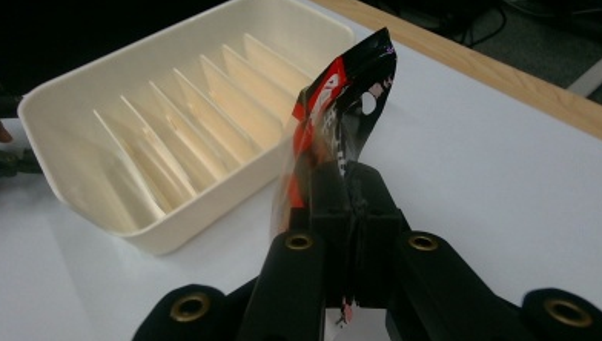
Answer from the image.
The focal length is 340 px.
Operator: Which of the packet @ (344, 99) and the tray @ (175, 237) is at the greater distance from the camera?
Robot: The tray.
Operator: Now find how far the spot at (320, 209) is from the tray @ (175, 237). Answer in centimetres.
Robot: It comes to 19 cm.
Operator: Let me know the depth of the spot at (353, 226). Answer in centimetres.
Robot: About 8 cm from the camera.
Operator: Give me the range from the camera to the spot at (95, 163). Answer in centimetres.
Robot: Roughly 31 cm.
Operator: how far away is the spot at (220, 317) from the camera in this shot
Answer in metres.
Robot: 0.06 m.
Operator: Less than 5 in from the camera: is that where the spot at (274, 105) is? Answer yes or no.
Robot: No
